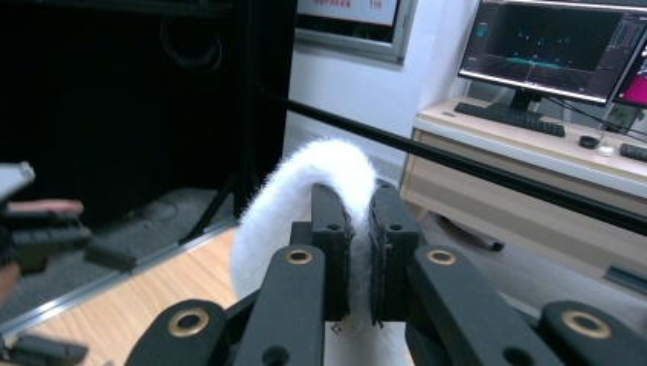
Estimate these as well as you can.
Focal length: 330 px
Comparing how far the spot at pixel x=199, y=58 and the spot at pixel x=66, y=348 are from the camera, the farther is the spot at pixel x=199, y=58.
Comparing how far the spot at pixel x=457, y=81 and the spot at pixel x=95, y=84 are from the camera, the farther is the spot at pixel x=457, y=81.
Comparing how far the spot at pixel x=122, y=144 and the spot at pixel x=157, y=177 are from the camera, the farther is the spot at pixel x=157, y=177.
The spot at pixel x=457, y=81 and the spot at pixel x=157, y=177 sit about 5.1 feet from each other.
